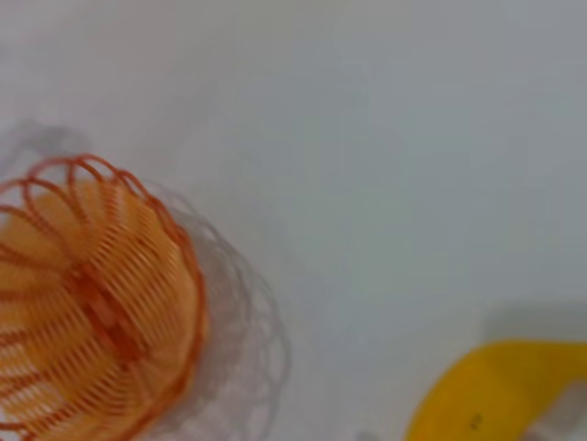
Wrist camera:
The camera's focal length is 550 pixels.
Is the camera more than 0.23 meters away from the point at column 376, row 191? Return a boolean.
=> True
Which is closer to where the photo was taken from, the point at column 525, row 410 or the point at column 4, row 385?
=> The point at column 525, row 410
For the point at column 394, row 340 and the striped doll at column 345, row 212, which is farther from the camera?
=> There isn't a striped doll in this view.
At which pixel can you see the basket, and how far away, in metres?
=> column 83, row 294, 0.31 meters
